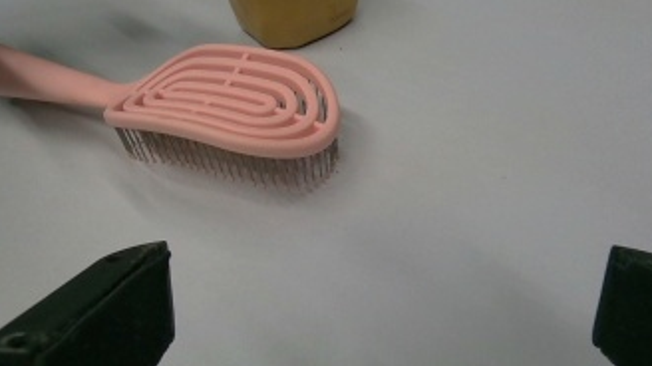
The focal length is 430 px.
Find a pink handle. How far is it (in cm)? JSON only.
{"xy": [6, 72], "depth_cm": 23.9}
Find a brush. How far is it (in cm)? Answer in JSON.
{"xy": [229, 114], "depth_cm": 19.1}
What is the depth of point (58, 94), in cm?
23.4
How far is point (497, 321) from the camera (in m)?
0.155
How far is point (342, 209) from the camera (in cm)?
19.5
